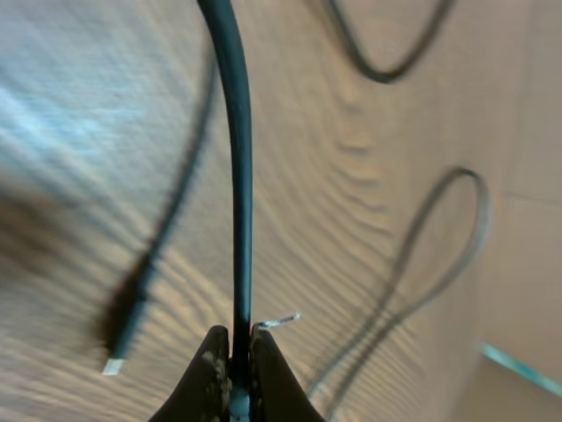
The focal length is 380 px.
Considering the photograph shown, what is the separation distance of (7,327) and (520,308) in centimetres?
96.0

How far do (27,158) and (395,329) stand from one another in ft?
1.27

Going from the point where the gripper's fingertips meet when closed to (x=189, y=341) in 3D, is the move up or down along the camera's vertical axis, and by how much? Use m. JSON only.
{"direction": "down", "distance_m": 0.026}

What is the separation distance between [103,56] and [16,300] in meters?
0.08

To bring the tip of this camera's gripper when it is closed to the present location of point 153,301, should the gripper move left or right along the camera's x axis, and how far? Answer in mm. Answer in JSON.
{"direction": "left", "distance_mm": 41}

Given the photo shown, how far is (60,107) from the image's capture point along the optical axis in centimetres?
9.8

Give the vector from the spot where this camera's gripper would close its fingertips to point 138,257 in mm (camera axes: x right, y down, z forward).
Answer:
(-42, -17, 40)

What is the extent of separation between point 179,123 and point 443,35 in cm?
20.3

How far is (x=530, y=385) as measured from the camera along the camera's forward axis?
1.08m

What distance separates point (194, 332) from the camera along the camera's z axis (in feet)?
0.56

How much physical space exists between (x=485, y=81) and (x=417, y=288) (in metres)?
0.21

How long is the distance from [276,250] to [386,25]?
0.13 m

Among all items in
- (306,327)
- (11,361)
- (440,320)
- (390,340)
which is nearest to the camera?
(11,361)

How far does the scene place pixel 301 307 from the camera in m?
0.24

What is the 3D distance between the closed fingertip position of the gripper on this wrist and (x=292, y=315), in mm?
144

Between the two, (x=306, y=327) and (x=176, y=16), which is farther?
(x=306, y=327)

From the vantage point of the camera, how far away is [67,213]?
4.30 inches

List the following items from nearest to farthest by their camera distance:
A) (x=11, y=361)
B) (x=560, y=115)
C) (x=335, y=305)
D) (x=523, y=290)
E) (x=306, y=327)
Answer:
(x=11, y=361) → (x=306, y=327) → (x=335, y=305) → (x=560, y=115) → (x=523, y=290)

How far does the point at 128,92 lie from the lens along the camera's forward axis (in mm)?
111

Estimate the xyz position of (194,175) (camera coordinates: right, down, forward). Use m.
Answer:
(-0.032, -0.013, 0.140)

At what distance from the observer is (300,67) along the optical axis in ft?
0.54

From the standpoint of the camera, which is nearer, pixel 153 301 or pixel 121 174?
pixel 121 174

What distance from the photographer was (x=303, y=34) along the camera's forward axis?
15.8 cm

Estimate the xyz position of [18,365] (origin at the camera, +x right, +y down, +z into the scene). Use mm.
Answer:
(-84, 49, 113)

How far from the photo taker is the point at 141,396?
0.16 metres

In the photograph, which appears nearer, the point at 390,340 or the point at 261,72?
the point at 261,72

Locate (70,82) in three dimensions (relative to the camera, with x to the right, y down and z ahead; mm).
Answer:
(-57, -35, 98)
